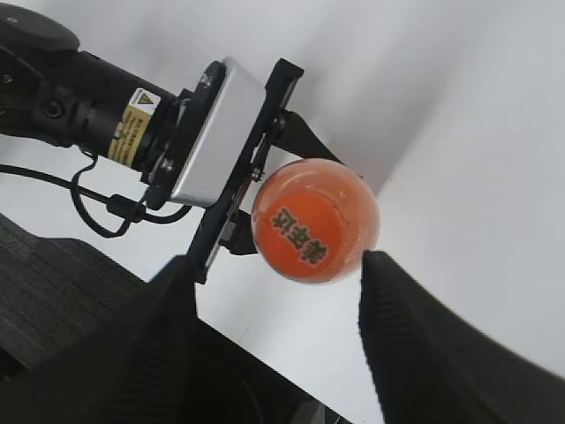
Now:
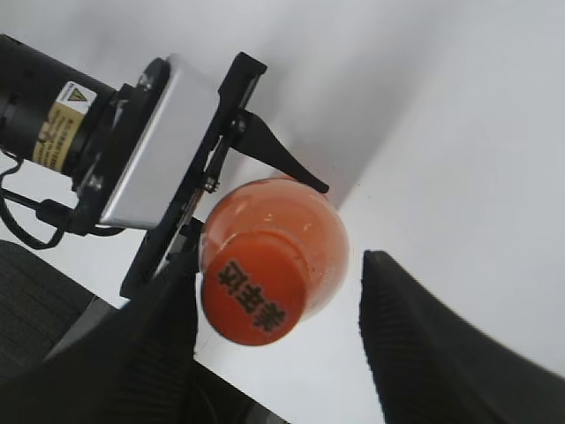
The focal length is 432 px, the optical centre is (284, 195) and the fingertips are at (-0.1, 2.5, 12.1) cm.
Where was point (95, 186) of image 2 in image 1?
[167, 168]
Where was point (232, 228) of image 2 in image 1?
[279, 194]
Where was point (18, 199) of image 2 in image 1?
[91, 194]
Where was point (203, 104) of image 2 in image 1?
[251, 98]
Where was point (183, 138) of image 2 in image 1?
[236, 126]
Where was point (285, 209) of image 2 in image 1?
[323, 179]
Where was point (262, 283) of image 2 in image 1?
[308, 225]
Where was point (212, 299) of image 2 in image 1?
[267, 240]
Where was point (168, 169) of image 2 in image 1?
[225, 152]
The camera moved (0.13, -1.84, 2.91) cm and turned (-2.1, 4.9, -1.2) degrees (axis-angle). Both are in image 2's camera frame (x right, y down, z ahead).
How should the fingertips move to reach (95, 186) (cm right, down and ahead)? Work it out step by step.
Match in image 1: (167, 168)
Lens distortion: small
With the camera's turn undone = (167, 168) rotated by (2.1, -4.9, 1.2) degrees = (127, 148)
Parallax in y = 148 - 186 = -38 px
Pixels from centre = 148 - 195 = -47 px
Depth = (focal length * move down - pixels from centre * move ahead) / parallax = (432 * (-1.84) - (-47) * 2.91) / (-38) = (-794.88 - (-136.77)) / (-38) = -658.11 / (-38) = 17.3 cm
Right of the camera = (x - centre x) * depth / focal length = (95 - 284) * 17.3 / 432 = -7.6 cm
Down from the camera = (y - centre y) * depth / focal length = (186 - 195) * 17.3 / 432 = -0.4 cm
Offset = (right, down, depth) - fingertips = (-7.6, -0.4, 17.3) - (-0.1, 2.5, 12.1) = (-7.5, -2.9, 5.2) cm
Between the fingers? no
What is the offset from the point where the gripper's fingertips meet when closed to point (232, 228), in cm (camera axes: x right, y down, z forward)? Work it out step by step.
Match in image 1: (279, 194)
Lens distortion: small
With the camera's turn undone = (279, 194) rotated by (2.1, -4.9, 1.2) degrees = (242, 178)
Parallax in y = 178 - 228 = -50 px
Pixels from centre = 178 - 195 = -17 px
Depth = (focal length * move down - pixels from centre * move ahead) / parallax = (432 * (-1.84) - (-17) * 2.91) / (-50) = (-794.88 - (-49.47)) / (-50) = -745.41 / (-50) = 14.9 cm
Right of the camera = (x - centre x) * depth / focal length = (232 - 284) * 14.9 / 432 = -1.8 cm
Down from the camera = (y - centre y) * depth / focal length = (228 - 195) * 14.9 / 432 = 1.1 cm
Offset = (right, down, depth) - fingertips = (-1.8, 1.1, 14.9) - (-0.1, 2.5, 12.1) = (-1.7, -1.4, 2.8) cm
Between the fingers? no
